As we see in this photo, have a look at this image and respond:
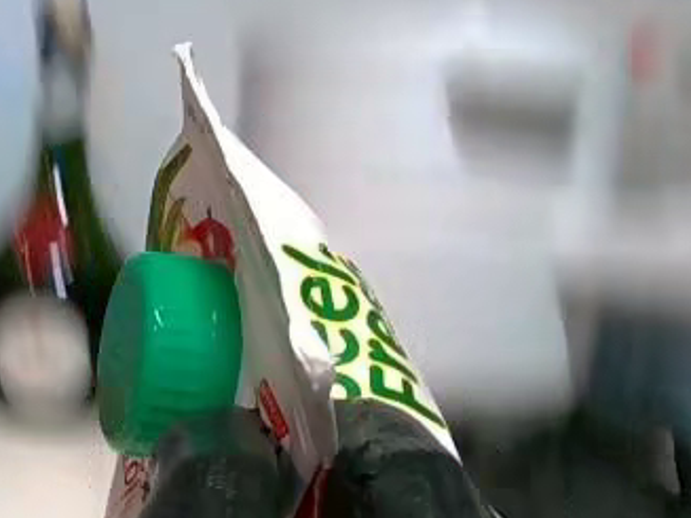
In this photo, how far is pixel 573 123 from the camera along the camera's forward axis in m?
0.408

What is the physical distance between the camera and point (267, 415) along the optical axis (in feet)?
0.335

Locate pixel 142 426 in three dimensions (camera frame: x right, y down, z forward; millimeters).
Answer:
(-28, 23, 113)

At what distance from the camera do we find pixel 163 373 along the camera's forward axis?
0.112 metres

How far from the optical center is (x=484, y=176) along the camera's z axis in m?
0.400

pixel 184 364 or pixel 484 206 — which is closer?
pixel 184 364

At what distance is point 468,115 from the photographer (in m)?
0.394

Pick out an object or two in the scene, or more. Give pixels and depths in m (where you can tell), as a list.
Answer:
- juice pouch (294, 301)
- green screw cap (170, 347): 0.112 m

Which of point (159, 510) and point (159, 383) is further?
point (159, 383)

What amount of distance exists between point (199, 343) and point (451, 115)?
0.978ft

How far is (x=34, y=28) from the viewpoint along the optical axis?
1.891ft

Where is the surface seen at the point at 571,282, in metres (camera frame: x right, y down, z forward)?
(0.102, 0.012, 0.412)

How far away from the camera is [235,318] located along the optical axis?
116 mm

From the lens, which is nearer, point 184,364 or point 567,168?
point 184,364

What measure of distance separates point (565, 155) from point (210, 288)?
31.9 centimetres

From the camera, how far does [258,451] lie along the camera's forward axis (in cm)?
7.7

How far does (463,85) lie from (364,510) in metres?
0.339

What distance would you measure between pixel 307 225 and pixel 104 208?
43.1 centimetres
